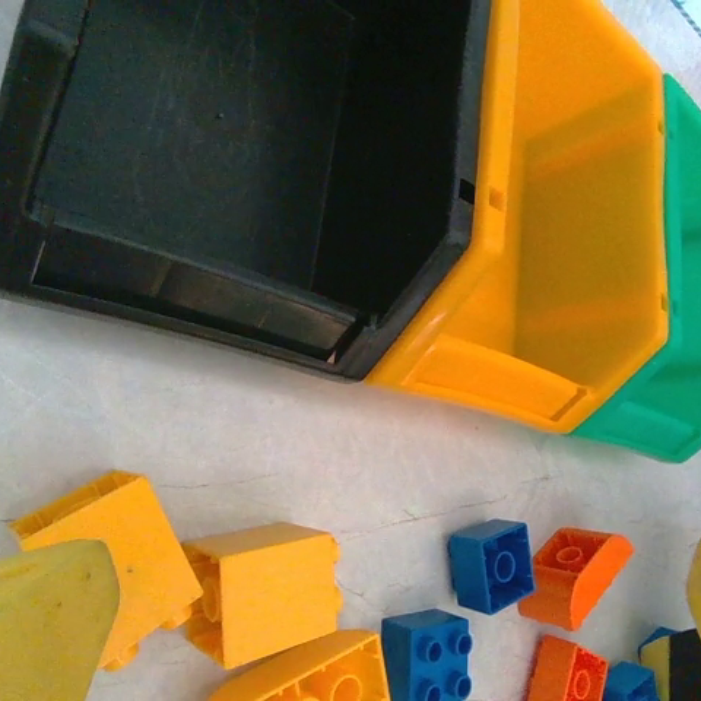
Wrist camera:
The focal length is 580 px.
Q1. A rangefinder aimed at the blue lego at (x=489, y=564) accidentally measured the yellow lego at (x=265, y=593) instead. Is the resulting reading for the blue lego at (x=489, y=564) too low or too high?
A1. too low

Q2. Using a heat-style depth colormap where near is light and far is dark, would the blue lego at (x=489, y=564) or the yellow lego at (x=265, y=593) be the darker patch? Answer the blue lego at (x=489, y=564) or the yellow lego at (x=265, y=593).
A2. the blue lego

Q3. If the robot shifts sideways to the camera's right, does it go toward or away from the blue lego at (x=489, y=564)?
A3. toward

